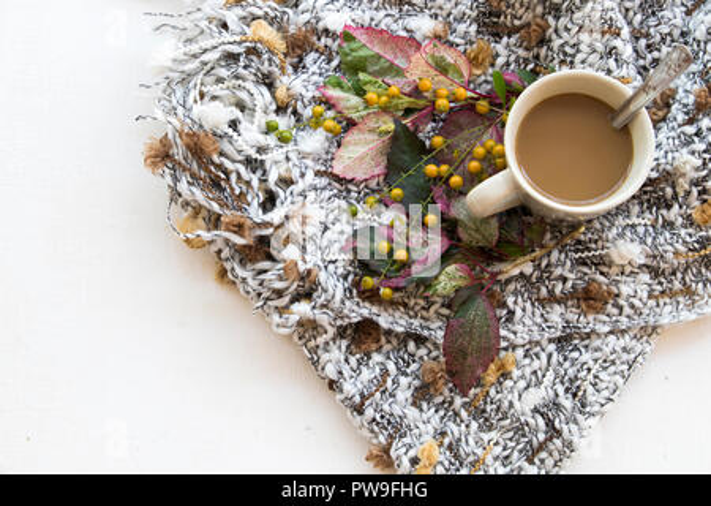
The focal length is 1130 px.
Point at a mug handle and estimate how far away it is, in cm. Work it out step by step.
Position in the image: (493, 195)
Edges: (470, 209), (515, 182)
Size in the image = sqrt((515 - 470)**2 + (209 - 182)**2) = 52 px
Actual size ~ 3.0 cm
Depth = focal length * actual size / size in the image = 1130 * 3.0 / 52 = 65.2 cm
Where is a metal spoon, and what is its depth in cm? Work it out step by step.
Position in the image: (653, 84)
Edges: (613, 125), (688, 48)
Size in the image = sqrt((688 - 613)**2 + (125 - 48)**2) = 107 px
Actual size ~ 5.8 cm
Depth = focal length * actual size / size in the image = 1130 * 5.8 / 107 = 61.3 cm
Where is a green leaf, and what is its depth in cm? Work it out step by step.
Position in the image: (471, 342)
Edges: (460, 392), (481, 294)
Size in the image = sqrt((481 - 460)**2 + (392 - 294)**2) = 100 px
Actual size ~ 6.0 cm
Depth = focal length * actual size / size in the image = 1130 * 6.0 / 100 = 67.8 cm
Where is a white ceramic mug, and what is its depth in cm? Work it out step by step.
Position in the image: (522, 187)
Edges: (474, 214), (643, 109)
Size in the image = sqrt((643 - 474)**2 + (214 - 109)**2) = 199 px
Actual size ~ 11.3 cm
Depth = focal length * actual size / size in the image = 1130 * 11.3 / 199 = 64.2 cm
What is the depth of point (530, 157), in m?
0.654
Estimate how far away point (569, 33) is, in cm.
68.6
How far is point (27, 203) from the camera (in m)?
0.734
